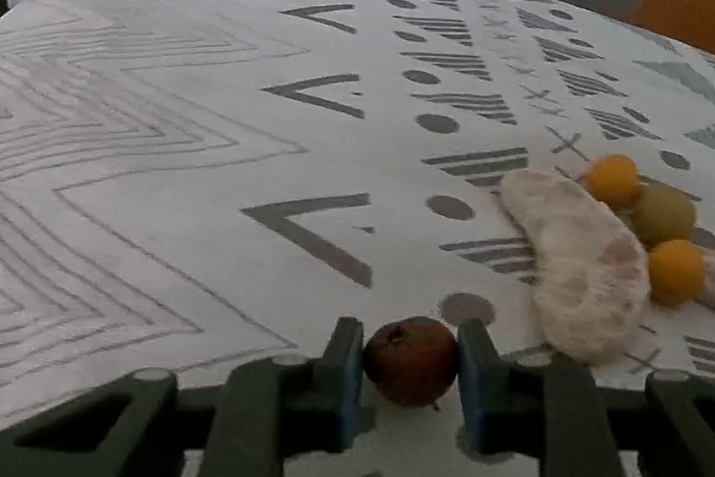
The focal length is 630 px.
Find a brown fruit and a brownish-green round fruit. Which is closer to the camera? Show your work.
Brown fruit: pixel (412, 354), depth ≈ 13.2 cm
Brownish-green round fruit: pixel (662, 217), depth ≈ 24.6 cm
Comparison: 13.2 < 24.6
Closer: brown fruit
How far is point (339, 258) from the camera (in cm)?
19.8
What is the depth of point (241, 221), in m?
0.196
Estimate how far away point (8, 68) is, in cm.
22.3
